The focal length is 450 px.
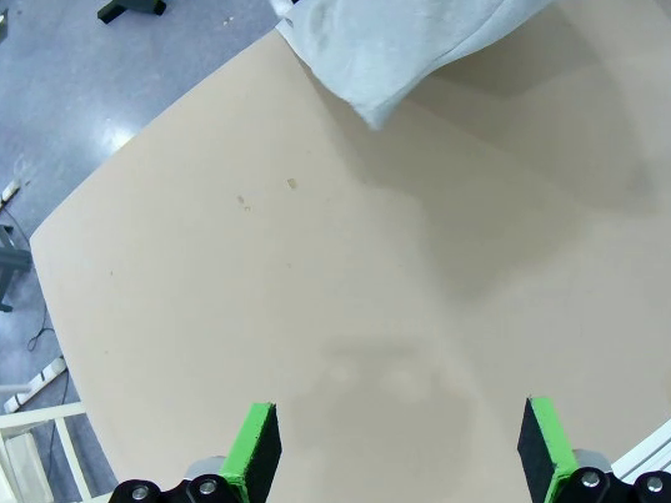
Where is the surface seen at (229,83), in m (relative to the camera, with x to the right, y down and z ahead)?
(-0.123, -0.198, 0.493)

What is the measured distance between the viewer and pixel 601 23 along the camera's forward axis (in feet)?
1.287

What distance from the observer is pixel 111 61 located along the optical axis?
1.737 meters

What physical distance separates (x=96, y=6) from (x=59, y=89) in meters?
0.484

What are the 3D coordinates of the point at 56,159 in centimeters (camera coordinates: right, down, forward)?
(-124.8, -42.6, 173.6)

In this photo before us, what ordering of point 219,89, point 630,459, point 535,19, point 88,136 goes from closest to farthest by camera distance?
point 630,459, point 535,19, point 219,89, point 88,136

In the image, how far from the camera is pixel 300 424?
0.411 m

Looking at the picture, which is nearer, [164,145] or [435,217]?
[435,217]

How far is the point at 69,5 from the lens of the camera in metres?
1.928

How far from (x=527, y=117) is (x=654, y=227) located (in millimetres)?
163

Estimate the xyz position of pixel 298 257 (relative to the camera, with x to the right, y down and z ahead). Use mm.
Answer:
(-36, 6, 437)

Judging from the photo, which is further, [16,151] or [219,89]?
[16,151]

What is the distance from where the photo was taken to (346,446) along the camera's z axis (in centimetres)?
39.7

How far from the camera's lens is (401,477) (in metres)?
0.379

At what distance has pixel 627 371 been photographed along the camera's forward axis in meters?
0.341

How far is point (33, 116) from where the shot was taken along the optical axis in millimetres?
1839

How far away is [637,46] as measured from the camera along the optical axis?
37.8 centimetres

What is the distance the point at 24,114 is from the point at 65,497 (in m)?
1.865

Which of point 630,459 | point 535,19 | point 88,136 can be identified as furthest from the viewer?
point 88,136

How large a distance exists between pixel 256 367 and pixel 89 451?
5.058 feet

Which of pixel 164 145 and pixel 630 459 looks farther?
pixel 164 145

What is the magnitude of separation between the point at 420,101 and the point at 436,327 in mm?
221

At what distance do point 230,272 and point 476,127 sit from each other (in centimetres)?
28.5
